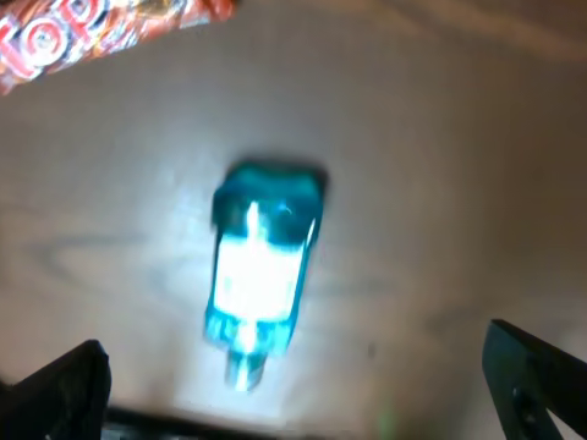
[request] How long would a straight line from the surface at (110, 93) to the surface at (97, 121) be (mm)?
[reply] around 23 millimeters
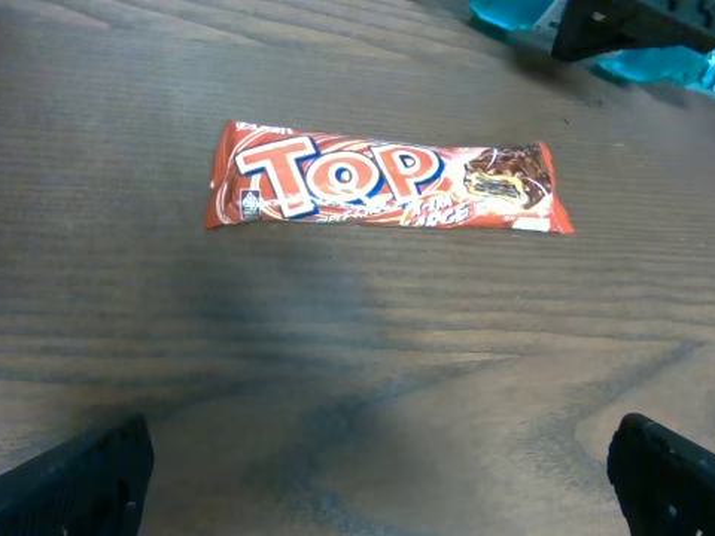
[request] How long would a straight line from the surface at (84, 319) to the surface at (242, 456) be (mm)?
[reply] around 76 millimeters
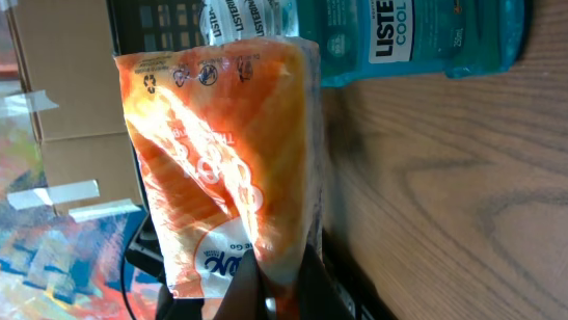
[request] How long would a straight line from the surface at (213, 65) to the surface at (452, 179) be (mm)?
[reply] around 234 millimeters
